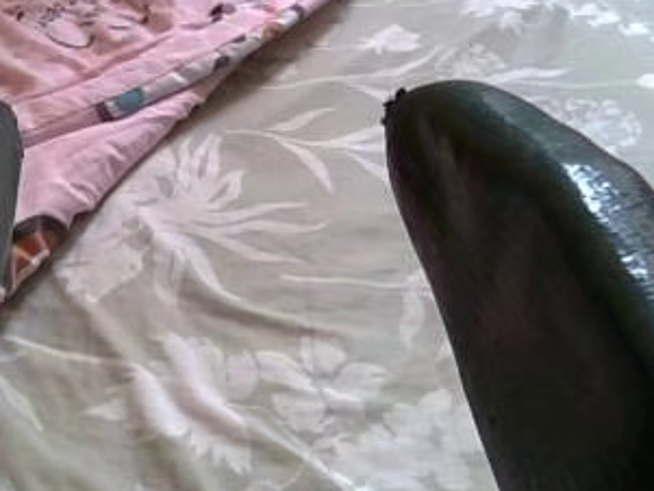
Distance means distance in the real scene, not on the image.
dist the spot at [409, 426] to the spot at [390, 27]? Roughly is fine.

42 cm

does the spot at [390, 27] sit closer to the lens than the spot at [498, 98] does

no

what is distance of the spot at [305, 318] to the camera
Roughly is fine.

56 cm

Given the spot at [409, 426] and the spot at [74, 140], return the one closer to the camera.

the spot at [409, 426]

